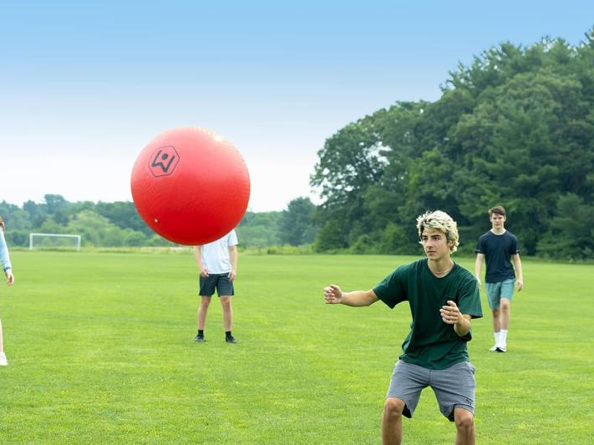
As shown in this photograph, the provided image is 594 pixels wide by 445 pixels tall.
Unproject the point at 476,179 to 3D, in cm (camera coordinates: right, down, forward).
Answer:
(1661, -402, 7691)

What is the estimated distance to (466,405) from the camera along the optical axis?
233 inches

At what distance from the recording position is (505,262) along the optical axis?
42.7 ft

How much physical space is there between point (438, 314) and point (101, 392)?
4.64 metres

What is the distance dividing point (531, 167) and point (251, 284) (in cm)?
4794

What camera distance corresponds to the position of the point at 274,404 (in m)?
8.70

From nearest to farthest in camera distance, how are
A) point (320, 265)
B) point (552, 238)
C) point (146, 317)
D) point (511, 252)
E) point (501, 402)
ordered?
point (501, 402) < point (511, 252) < point (146, 317) < point (320, 265) < point (552, 238)

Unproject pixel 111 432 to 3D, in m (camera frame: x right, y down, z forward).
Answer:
(-1.65, 1.86, 7.41)

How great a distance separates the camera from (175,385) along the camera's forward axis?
9703mm

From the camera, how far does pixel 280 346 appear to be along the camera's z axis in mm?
13353

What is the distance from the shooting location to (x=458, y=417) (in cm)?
586

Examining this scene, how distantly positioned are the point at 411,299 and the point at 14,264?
43.4 m

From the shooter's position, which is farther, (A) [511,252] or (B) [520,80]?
(B) [520,80]

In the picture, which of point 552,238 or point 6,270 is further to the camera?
point 552,238

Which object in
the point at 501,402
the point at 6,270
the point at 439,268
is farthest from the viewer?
the point at 6,270

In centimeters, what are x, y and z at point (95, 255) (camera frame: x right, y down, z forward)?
(-1747, 283, 7235)

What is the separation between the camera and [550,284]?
1223 inches

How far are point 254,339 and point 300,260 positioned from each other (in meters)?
46.1

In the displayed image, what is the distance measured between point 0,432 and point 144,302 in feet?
46.1

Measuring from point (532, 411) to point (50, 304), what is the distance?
14.6m

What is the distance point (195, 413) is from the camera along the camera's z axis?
8.22m

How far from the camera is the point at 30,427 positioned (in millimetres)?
7549

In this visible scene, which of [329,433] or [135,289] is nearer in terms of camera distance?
[329,433]
